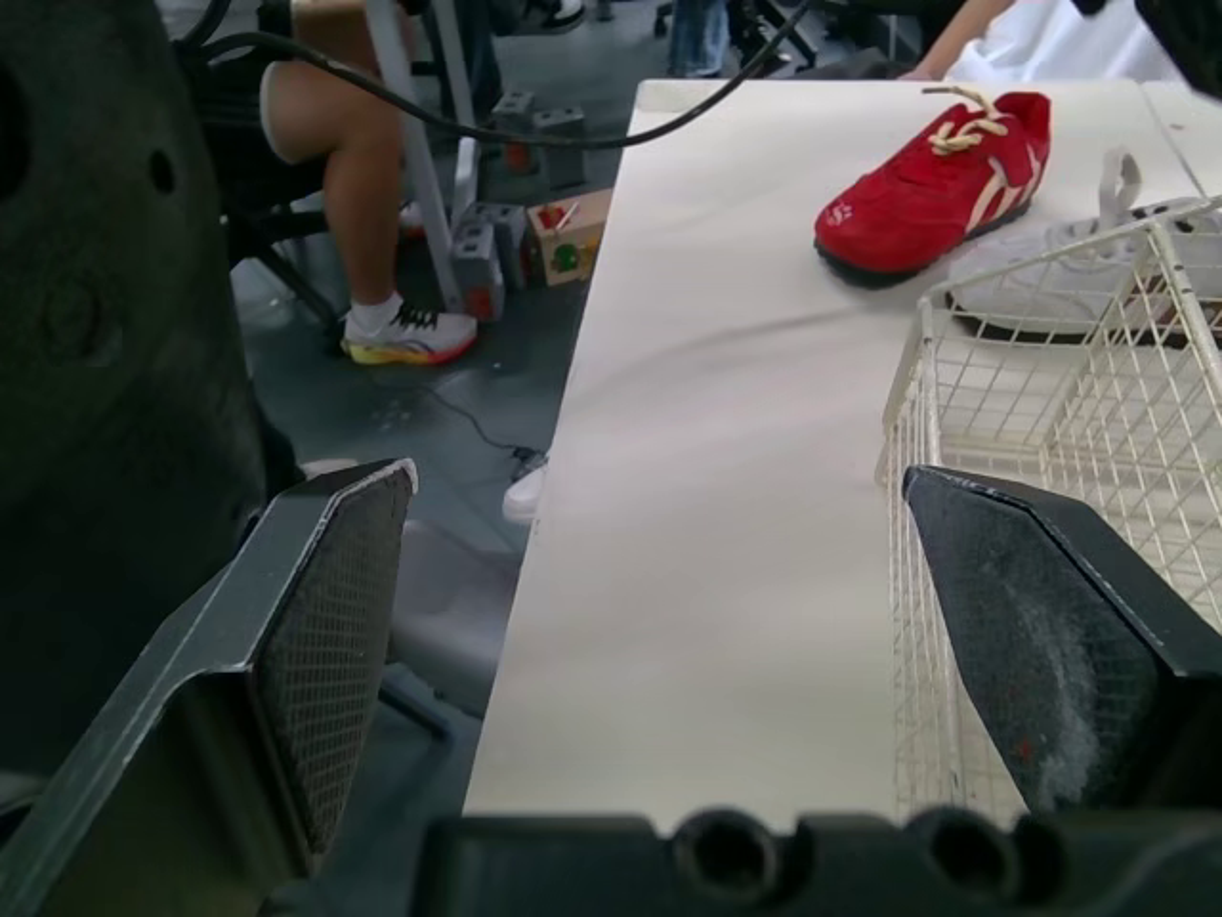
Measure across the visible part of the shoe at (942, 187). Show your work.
Actual size ~ 15.0 cm
Edge pixels: (862, 284), (1023, 92)
Apparent size = sqrt((1023 - 862)**2 + (284 - 92)**2) = 251 px
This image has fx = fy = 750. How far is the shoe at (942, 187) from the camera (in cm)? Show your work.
Depth = focal length * actual size / apparent size = 750 * 15.0 / 251 = 44.8 cm
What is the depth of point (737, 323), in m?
0.410
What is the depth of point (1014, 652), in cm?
7.7
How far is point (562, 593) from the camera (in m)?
0.315
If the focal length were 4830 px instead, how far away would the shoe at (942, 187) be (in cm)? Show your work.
Depth = focal length * actual size / apparent size = 4830 * 15.0 / 251 = 288.6 cm
